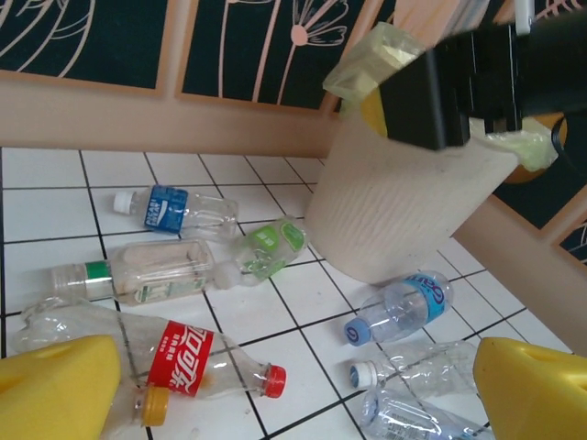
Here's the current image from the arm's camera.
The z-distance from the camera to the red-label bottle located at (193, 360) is 12.7 inches.
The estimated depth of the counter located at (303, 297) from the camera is 20.0 inches.
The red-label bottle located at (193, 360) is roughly 1.8 inches across.
